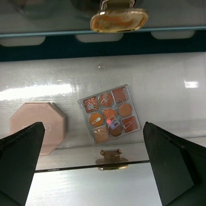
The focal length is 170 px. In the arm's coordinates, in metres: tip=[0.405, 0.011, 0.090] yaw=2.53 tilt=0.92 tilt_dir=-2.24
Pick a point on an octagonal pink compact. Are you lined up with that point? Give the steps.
Octagonal pink compact: at (47, 114)
Where the gripper would land if it went straight down: (89, 121)
Error right in the picture ≈ -0.049 m
Error up in the picture ≈ 0.009 m
Picture right, in the arm's axes = (cos(yaw), sin(yaw)) = (cos(2.53), sin(2.53)) = (-0.819, 0.574)
Picture up, in the arm's axes = (-sin(yaw), cos(yaw)) = (-0.574, -0.819)
Move = error right × picture right + error up × picture up = -0.049 × (-0.819, 0.574) + 0.009 × (-0.574, -0.819) = (0.035, -0.035) m
Target = tip + move = (0.405, 0.011) + (0.035, -0.035) = (0.440, -0.024) m
Length of the move = √(0.035² + (-0.035)²) = 0.049 m
Lined up (within 0.02 m)? 0.049 ≥ 0.02, so no
